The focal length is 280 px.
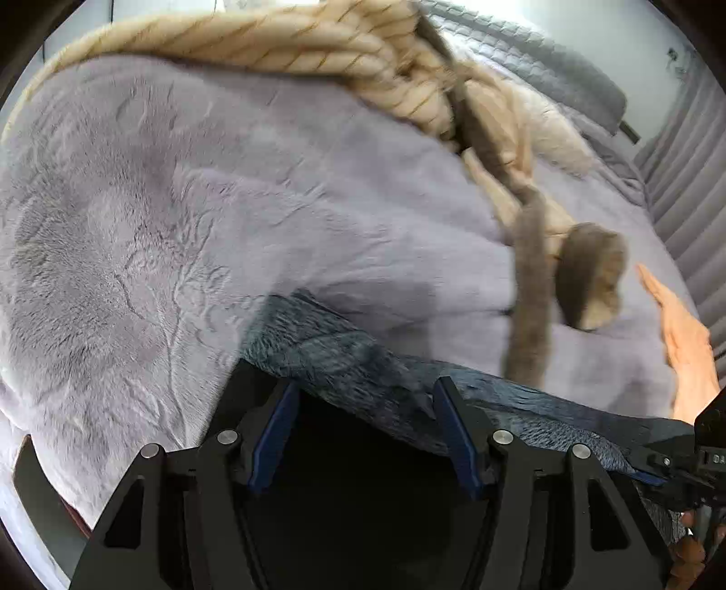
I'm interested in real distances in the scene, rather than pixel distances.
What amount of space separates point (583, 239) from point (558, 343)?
9.6cm

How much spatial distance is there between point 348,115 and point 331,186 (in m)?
0.098

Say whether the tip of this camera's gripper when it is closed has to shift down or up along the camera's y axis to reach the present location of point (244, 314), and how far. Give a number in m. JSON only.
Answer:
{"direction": "up", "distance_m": 0.031}

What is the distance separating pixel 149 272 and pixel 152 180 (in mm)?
53

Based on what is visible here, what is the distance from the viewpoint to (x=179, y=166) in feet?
0.389

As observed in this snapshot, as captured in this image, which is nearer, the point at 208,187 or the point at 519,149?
the point at 208,187

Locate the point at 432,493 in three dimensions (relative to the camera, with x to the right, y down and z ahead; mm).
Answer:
(37, 101, 125)

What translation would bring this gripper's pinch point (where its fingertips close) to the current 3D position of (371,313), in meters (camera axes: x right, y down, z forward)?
(0.005, -0.031, 0.031)

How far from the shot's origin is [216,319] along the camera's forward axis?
0.437 feet

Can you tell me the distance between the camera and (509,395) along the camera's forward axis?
0.133 metres

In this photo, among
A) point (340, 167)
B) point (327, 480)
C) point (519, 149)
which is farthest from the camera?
point (519, 149)

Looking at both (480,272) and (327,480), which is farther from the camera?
(480,272)

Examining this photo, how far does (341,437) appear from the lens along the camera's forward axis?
12.9 centimetres

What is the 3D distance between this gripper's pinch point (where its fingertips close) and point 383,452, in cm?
4.1

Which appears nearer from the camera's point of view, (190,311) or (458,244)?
(190,311)

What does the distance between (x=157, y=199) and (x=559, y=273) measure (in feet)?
1.014

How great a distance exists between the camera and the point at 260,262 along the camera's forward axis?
0.145 metres

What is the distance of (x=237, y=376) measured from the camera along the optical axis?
0.125 metres

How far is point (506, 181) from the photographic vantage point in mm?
280

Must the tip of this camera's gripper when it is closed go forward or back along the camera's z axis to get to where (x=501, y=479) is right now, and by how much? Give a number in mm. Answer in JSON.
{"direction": "back", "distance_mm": 76}

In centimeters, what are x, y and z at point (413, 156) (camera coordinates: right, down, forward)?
(4.5, -13.6, 22.4)

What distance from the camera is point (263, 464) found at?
0.218ft

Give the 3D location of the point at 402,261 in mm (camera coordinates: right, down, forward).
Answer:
(24, -29, 173)

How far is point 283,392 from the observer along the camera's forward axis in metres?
0.097

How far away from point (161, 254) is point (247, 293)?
54 millimetres

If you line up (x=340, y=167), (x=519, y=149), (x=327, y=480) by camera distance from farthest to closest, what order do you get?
(x=519, y=149), (x=340, y=167), (x=327, y=480)

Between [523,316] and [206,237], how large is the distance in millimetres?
221
